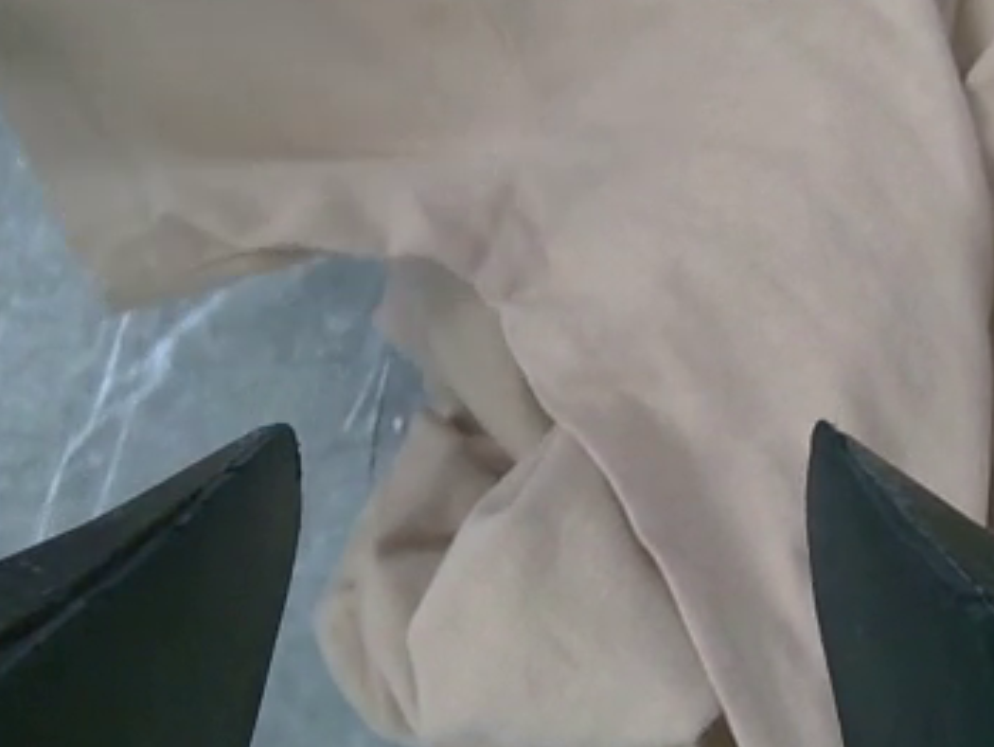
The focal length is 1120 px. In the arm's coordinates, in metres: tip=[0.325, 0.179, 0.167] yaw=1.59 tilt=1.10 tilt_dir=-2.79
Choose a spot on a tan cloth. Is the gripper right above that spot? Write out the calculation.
Tan cloth: pixel (921, 44)
Spot straight below the gripper: (905, 454)
Offset right in the picture ≈ 0.013 m
Offset up in the picture ≈ 0.098 m
Picture right, in the arm's axes = (cos(yaw), sin(yaw)) = (cos(1.59), sin(1.59)) = (-0.019, 1.000)
Picture up, in the arm's axes = (-sin(yaw), cos(yaw)) = (-1.000, -0.019)
Move = offset right × picture right + offset up × picture up = 0.013 × (-0.019, 1.000) + 0.098 × (-1.000, -0.019) = (-0.098, 0.011) m
New position = tip + move = (0.325, 0.179) + (-0.098, 0.011) = (0.227, 0.190) m
Length of the move = √((-0.098)² + 0.011²) = 0.099 m
Lined up (within 0.02 m)? 0.099 ≥ 0.02, so no
